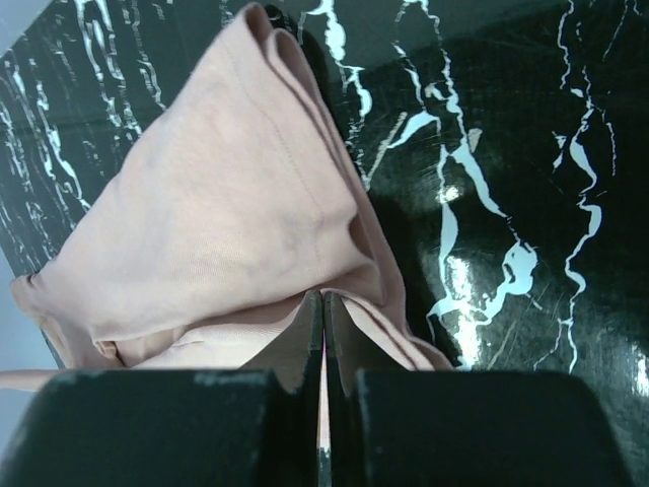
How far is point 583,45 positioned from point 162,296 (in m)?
0.286

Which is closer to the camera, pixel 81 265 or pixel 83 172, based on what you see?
pixel 83 172

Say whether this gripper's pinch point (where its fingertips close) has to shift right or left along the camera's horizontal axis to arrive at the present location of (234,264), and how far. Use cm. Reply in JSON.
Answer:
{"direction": "left", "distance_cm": 5.1}

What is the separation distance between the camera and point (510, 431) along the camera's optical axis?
31 mm

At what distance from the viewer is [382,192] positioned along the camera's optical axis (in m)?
0.165

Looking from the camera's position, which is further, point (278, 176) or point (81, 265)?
point (81, 265)

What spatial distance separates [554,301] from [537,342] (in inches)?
0.73

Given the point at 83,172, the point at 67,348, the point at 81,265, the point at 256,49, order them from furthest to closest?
the point at 67,348, the point at 81,265, the point at 83,172, the point at 256,49

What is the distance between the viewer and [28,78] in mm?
333

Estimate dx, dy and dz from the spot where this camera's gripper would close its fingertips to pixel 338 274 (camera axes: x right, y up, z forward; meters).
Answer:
(0.006, 0.007, 0.031)

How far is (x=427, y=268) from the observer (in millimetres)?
164

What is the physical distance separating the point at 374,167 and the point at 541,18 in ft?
0.241

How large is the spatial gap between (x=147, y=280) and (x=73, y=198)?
136mm

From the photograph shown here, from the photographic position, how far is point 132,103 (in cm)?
25.2

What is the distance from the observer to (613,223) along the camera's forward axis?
0.392 ft

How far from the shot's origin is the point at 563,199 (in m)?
0.125

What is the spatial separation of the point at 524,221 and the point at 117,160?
0.912ft

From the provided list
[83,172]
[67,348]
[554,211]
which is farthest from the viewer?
[67,348]

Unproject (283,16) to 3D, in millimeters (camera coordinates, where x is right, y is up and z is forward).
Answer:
(-19, 95, 163)

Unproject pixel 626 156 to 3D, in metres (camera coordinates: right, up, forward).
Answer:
(0.085, 0.026, 0.112)

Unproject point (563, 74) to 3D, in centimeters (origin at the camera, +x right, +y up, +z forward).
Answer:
(6.8, 5.0, 11.4)

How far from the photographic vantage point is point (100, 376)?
3.4 cm

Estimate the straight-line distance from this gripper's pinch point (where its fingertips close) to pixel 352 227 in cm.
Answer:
3.8

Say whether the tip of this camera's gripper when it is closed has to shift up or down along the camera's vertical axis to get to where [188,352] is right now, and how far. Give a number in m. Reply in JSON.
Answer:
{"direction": "down", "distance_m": 0.052}

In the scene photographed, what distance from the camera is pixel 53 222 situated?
16.74 inches

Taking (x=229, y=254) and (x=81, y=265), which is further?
(x=81, y=265)

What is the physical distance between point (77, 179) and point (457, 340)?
1.124ft
